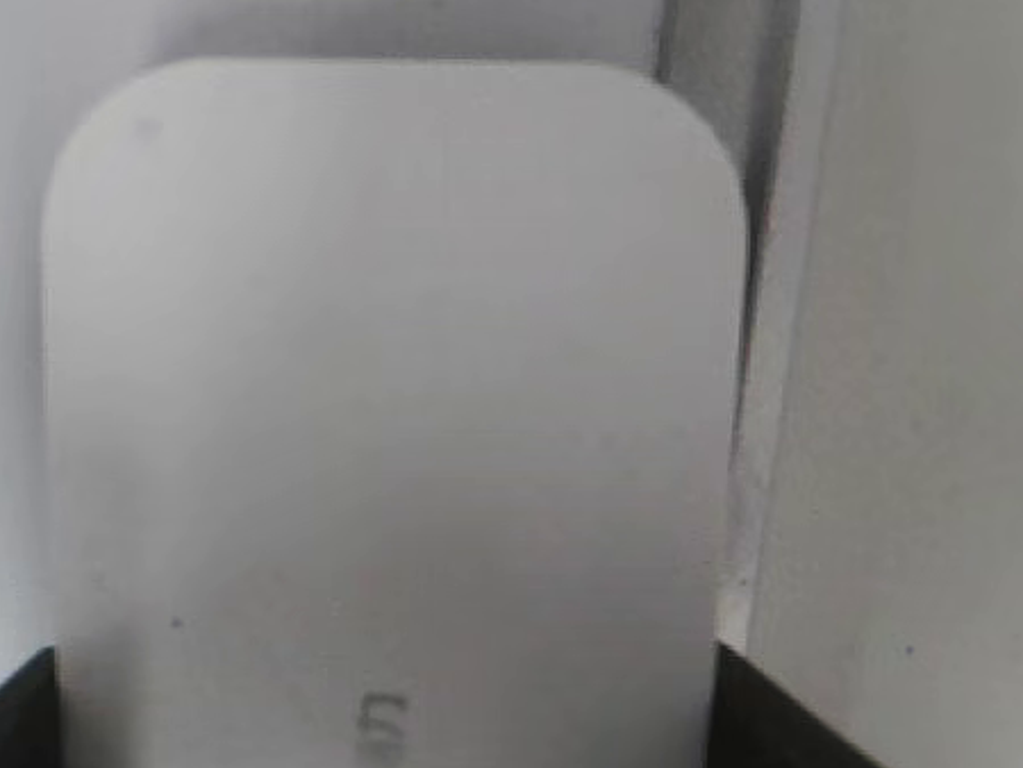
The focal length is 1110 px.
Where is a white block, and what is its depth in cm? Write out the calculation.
Pixel: (387, 571)
Endpoints: (60, 564), (717, 564)
Span in pixels = 717 - 60 = 657 px
Actual span ≈ 5.8 cm
Depth = focal length × actual span / span in pixels = 1110 × 5.8 / 657 = 9.8 cm
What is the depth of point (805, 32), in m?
0.126
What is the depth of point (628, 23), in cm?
12.5
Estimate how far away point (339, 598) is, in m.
0.098
